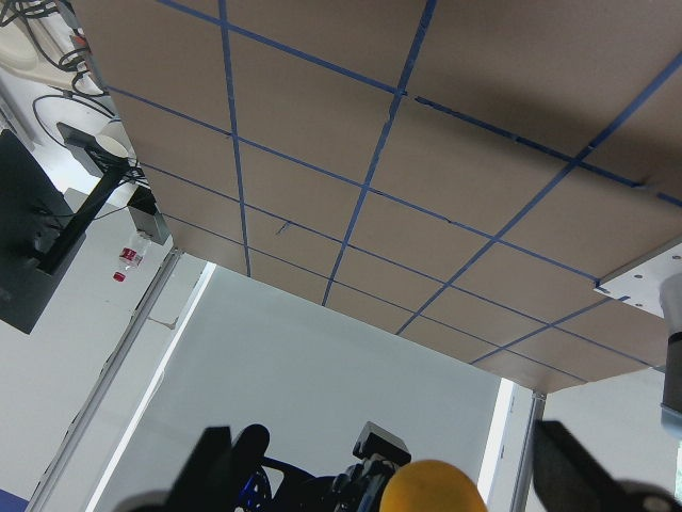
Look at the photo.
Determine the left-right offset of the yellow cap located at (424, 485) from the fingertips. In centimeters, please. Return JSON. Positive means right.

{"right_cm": 1.5}

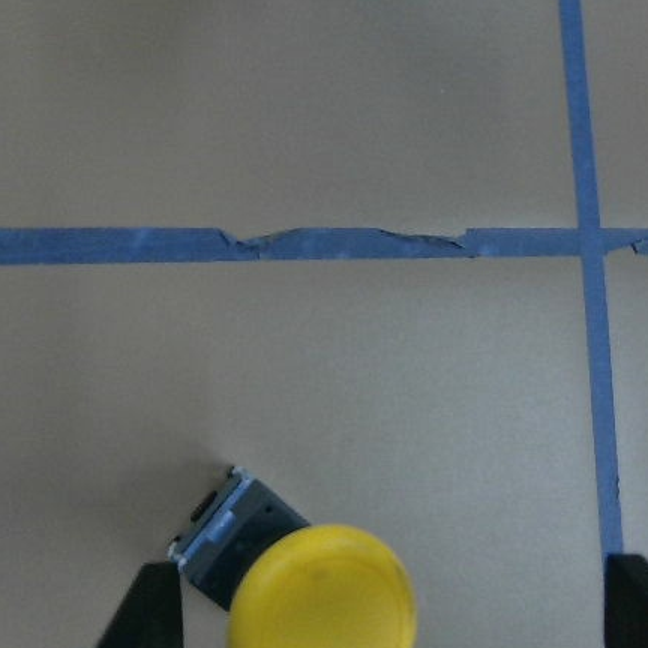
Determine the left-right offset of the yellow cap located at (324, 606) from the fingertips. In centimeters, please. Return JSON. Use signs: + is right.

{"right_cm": -1.5}

